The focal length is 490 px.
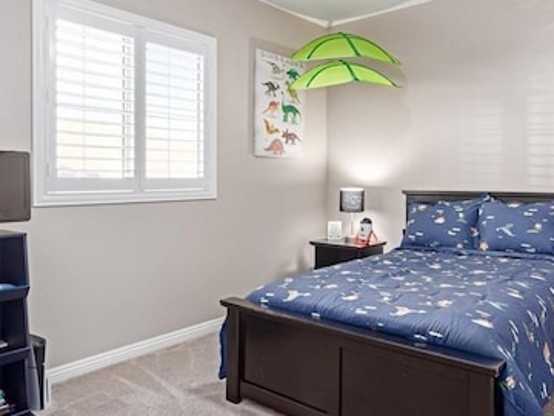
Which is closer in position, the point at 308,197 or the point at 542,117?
the point at 542,117

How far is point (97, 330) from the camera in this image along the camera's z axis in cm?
333

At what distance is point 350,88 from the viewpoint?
15.8ft

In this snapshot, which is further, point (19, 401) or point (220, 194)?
point (220, 194)

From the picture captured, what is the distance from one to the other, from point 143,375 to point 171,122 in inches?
68.2

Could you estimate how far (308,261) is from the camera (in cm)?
492

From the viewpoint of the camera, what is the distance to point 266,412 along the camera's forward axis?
2.61 metres

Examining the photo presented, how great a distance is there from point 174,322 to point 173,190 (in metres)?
0.98

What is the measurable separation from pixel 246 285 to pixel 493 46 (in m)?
2.87

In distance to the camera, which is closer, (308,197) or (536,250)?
(536,250)

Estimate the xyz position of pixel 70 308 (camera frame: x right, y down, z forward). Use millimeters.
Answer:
(-1254, 612, 3196)

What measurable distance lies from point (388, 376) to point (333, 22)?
3824 mm

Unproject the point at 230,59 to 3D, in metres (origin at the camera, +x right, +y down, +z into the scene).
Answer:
(-0.37, -1.22, 4.03)

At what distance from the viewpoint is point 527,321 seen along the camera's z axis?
82.5 inches

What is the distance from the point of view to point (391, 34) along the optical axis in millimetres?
4480

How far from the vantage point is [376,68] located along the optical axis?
4641mm

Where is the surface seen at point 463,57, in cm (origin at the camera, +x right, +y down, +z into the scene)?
(160, -128, 399)

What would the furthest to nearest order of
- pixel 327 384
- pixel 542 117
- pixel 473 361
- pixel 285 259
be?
pixel 285 259 > pixel 542 117 > pixel 327 384 > pixel 473 361

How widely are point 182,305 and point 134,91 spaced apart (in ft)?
5.24

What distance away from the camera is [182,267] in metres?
3.81

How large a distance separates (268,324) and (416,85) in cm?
279

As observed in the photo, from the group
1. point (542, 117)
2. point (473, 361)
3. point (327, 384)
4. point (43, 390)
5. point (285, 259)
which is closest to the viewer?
point (473, 361)

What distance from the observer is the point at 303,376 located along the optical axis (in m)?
2.41
